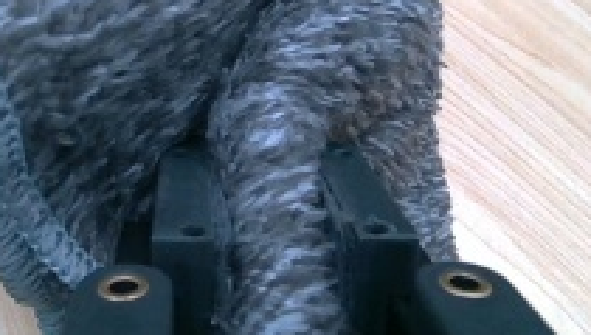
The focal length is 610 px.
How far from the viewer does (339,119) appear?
9.7cm

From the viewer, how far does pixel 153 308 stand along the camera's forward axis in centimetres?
6.4

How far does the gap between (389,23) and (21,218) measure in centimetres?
6.3

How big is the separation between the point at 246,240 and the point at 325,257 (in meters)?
0.011

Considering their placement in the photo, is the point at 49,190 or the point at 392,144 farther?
the point at 392,144

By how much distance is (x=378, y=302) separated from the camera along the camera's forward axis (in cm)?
8.0

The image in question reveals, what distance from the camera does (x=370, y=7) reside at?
0.321 feet

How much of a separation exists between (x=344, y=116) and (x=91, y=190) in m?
0.041

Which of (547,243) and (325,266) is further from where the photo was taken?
(547,243)

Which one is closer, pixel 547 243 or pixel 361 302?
pixel 361 302

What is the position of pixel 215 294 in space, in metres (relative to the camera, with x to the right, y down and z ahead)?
(-0.011, 0.017, 0.082)

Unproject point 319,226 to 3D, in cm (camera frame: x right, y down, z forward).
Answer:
(0.3, 0.8, 8.7)

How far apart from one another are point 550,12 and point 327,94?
0.961 ft

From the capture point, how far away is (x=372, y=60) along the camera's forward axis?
98 mm

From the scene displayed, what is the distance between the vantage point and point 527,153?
277 millimetres

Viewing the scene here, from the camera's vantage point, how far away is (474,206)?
9.92 inches

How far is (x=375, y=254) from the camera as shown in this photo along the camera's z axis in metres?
0.077

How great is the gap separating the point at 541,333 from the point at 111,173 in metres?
0.058

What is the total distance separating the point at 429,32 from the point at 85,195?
6.2 centimetres

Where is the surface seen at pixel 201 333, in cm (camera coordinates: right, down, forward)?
(-1.2, 2.1, 7.8)

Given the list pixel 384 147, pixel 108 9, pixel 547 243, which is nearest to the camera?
pixel 108 9

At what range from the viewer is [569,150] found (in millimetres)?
282

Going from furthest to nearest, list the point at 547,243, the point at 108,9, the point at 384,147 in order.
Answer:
the point at 547,243, the point at 384,147, the point at 108,9
